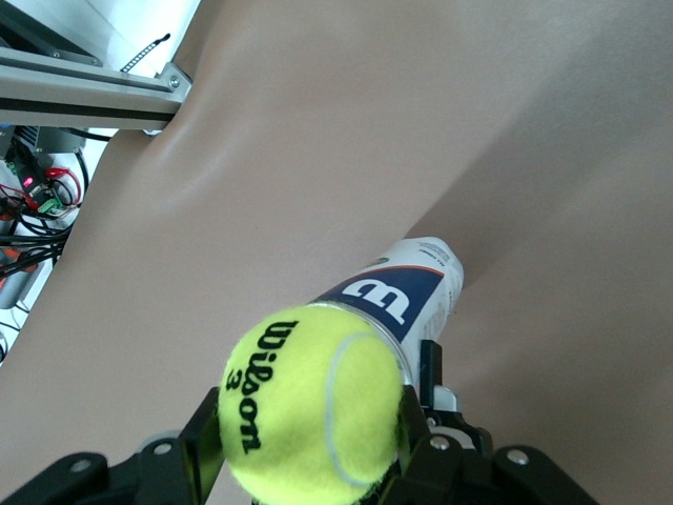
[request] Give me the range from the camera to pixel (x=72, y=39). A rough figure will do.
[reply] 46 centimetres
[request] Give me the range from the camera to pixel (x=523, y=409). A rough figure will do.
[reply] 39 centimetres
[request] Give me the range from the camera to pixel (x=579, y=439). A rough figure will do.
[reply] 37 centimetres
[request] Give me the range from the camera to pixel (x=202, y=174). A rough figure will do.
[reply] 44 centimetres
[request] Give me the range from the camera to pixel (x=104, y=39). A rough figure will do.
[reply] 45 centimetres
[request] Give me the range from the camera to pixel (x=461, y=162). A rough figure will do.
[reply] 35 centimetres
